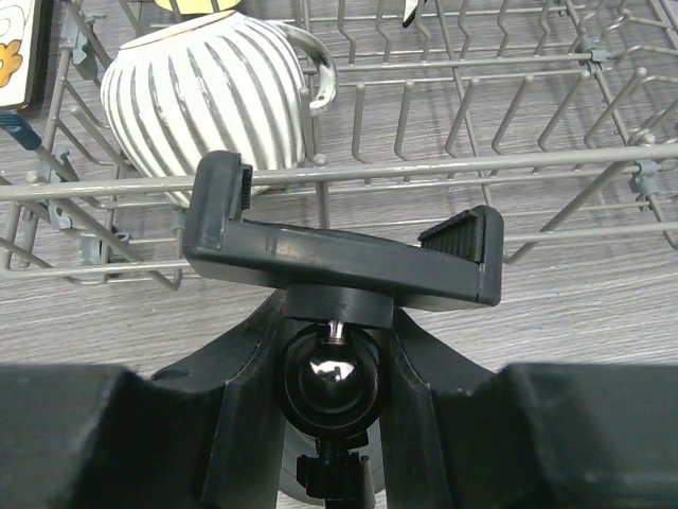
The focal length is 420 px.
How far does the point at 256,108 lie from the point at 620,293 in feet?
0.888

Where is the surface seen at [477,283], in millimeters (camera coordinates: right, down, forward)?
(31, 7, 94)

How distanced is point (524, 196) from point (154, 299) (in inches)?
10.86

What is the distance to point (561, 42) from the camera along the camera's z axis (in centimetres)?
35.2

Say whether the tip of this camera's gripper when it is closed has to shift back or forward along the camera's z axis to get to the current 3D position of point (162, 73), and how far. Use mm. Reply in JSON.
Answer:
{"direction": "forward", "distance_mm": 23}

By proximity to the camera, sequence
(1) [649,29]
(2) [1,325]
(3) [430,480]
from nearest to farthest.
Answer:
(3) [430,480] → (2) [1,325] → (1) [649,29]

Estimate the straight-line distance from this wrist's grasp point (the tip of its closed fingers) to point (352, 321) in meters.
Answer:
0.057

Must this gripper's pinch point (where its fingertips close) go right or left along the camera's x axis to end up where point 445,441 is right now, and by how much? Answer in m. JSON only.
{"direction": "right", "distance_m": 0.017}

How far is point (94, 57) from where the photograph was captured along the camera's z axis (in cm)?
26.1

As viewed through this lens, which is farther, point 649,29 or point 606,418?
point 649,29

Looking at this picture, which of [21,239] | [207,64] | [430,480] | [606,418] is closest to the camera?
[606,418]

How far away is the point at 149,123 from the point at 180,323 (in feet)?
0.466

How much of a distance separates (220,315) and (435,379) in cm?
22.5

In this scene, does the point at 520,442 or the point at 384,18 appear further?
the point at 384,18

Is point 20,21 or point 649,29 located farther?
point 649,29

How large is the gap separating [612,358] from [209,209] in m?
0.289

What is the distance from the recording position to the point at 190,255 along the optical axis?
8.3 cm

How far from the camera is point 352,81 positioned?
339 mm

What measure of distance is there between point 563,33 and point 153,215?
0.374 metres

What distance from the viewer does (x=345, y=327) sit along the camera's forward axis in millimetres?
96

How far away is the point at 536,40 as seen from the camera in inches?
14.15

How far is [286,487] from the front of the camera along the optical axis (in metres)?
0.233

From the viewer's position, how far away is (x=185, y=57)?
17.3 cm

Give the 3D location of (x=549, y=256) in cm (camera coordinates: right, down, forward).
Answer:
(15.0, 0.1, 29.6)

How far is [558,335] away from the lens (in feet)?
0.905

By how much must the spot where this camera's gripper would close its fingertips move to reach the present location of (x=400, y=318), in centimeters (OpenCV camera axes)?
(1.9, 0.0, -3.6)

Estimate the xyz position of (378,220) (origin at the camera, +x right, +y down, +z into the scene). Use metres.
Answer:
(0.028, -0.025, 0.301)
